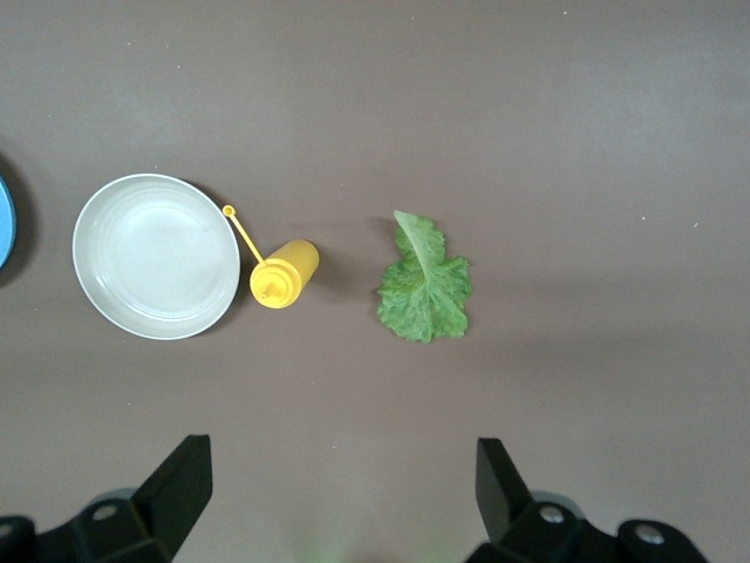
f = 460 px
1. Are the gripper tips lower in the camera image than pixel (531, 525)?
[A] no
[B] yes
A
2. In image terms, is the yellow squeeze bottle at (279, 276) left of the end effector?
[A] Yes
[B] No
A
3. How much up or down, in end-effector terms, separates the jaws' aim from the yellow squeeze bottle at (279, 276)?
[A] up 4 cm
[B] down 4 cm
A
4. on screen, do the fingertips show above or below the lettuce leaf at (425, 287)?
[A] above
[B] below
B
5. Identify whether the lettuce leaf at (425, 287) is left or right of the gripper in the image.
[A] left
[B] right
B
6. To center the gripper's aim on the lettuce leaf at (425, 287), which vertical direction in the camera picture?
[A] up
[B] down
A
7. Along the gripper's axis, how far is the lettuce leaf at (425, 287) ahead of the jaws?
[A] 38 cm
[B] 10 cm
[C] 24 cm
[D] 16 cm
A
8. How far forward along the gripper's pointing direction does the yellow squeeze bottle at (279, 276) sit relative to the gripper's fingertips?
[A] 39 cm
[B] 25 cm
B
